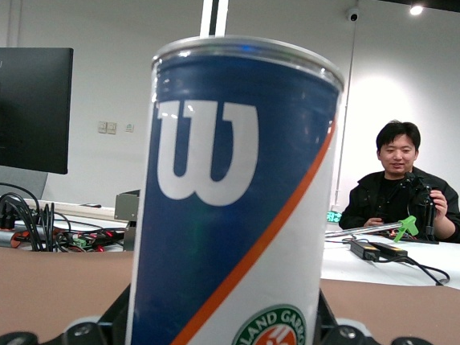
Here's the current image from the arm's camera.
sideways alignment to the can: right by 0.3 inches
